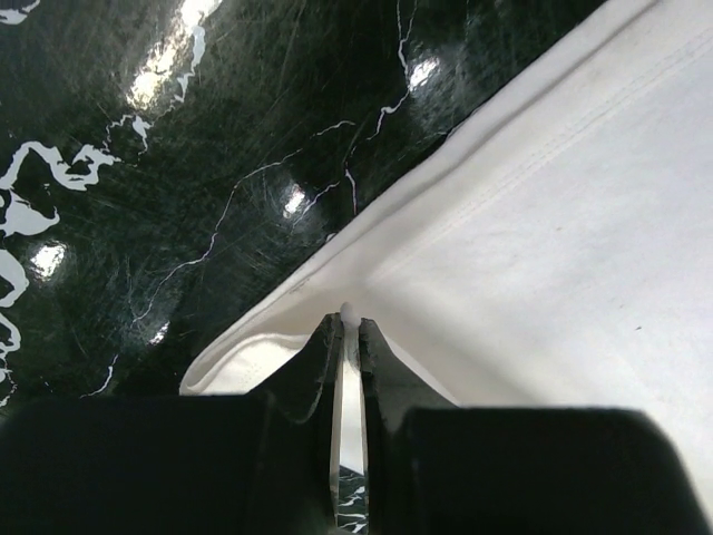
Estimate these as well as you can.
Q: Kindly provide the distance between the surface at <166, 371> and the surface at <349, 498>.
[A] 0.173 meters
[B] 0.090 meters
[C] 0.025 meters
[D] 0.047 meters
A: [A]
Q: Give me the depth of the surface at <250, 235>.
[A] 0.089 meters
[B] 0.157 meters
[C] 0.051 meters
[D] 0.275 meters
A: [B]
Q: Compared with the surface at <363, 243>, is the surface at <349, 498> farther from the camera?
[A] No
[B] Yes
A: [B]
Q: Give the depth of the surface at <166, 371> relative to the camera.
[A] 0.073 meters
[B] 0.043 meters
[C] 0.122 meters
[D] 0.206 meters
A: [D]
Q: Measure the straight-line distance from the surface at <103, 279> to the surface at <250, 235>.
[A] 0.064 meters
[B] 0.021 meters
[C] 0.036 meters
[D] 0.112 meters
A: [A]
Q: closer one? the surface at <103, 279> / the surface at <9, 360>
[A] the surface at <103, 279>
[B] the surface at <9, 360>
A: [A]
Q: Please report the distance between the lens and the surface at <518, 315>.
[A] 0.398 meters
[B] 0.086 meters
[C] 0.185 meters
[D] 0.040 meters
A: [C]
